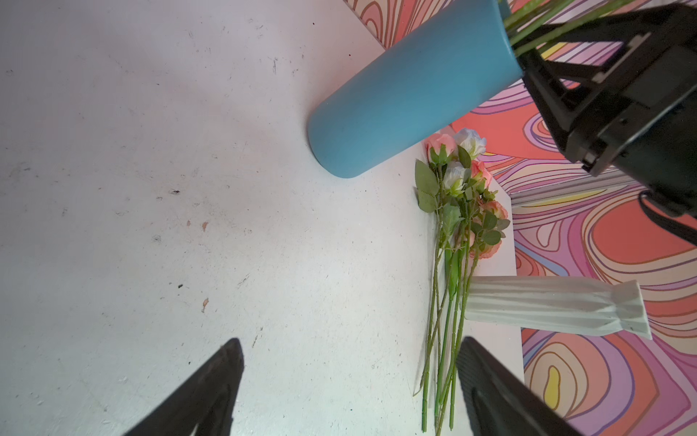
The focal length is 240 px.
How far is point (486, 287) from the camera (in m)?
0.455
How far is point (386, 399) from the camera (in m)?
0.318
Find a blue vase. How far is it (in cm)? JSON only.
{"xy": [451, 64], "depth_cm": 19.6}
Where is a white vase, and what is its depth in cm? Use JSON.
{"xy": [567, 305], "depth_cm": 35.6}
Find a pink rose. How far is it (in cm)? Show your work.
Pixel: (432, 144)
Endpoints: (425, 149), (454, 140)
Apparent size = √((454 − 425)² + (149 − 140)²) = 30 px
True size ≈ 5.7 cm
Depth = focal length × true size ÷ apparent size = 240 × 5.7 ÷ 30 = 45.6 cm
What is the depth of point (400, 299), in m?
0.373
